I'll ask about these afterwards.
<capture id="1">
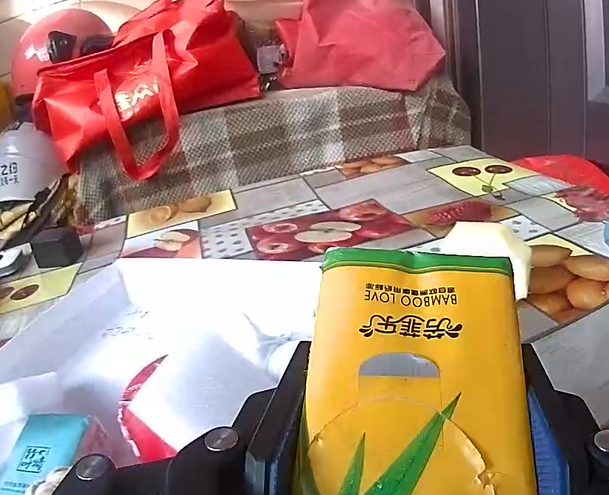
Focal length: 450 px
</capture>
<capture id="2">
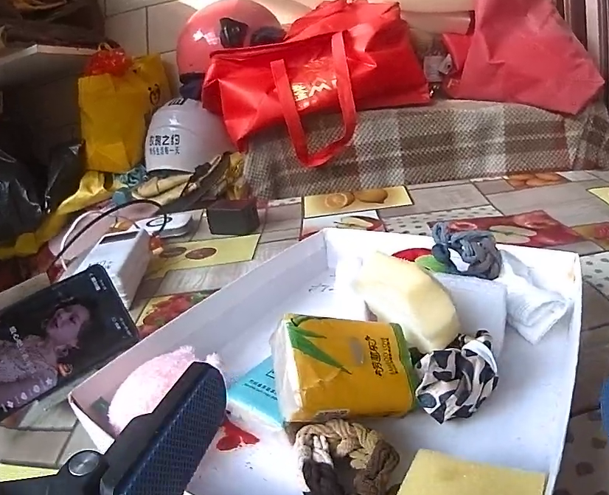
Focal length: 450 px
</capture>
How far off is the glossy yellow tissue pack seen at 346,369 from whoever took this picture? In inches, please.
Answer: 8.7 in or so.
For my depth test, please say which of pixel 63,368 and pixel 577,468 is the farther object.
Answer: It would be pixel 63,368.
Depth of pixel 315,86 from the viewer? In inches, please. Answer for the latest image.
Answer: The camera is 30.2 in from pixel 315,86.
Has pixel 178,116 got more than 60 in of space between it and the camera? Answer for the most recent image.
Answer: no
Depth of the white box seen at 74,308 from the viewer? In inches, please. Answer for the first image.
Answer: Roughly 13.8 in.
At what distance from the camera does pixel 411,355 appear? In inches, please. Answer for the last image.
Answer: Roughly 9.7 in.
